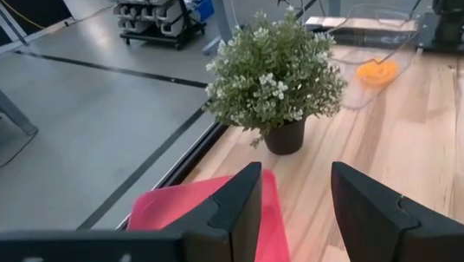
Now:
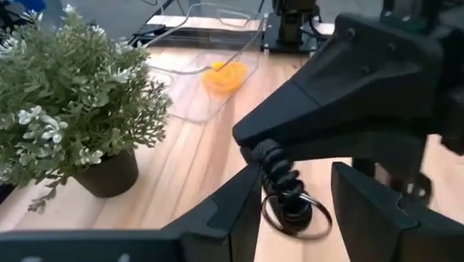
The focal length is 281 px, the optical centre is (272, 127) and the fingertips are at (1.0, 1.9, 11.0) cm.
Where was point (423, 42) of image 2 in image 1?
out of view
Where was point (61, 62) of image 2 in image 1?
[281, 45]
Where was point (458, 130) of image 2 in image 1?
out of view
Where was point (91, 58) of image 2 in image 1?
[298, 44]
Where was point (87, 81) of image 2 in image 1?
[298, 60]
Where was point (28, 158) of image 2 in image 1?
[258, 108]
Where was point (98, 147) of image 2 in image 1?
[299, 107]
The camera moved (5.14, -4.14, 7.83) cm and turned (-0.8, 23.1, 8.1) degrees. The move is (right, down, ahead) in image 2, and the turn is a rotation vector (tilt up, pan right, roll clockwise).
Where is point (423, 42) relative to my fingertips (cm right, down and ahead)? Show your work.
Match in image 1: out of view, so can't triangulate
Estimated depth: about 10.1 cm
Right of the camera = (x - centre x) * depth / focal length = (423 - 272) * 10.1 / 281 = 5.4 cm
Down from the camera = (y - centre y) * depth / focal length = (42 - 127) * 10.1 / 281 = -3.1 cm
Offset = (right, down, depth) - fingertips = (5.4, -3.1, 10.1) - (1.0, 1.9, 11.0) = (4.4, -5.0, -0.9) cm
If I closed now, would that point be between the fingertips? no
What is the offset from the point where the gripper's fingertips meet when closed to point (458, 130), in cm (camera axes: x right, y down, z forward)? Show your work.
Match in image 1: out of view, so can't triangulate
Estimated depth: about 12.1 cm
Right of the camera = (x - centre x) * depth / focal length = (458 - 272) * 12.1 / 281 = 8.0 cm
Down from the camera = (y - centre y) * depth / focal length = (130 - 127) * 12.1 / 281 = 0.1 cm
Offset = (right, down, depth) - fingertips = (8.0, 0.1, 12.1) - (1.0, 1.9, 11.0) = (7.0, -1.8, 1.1) cm
If I closed now, would that point be between the fingertips? no
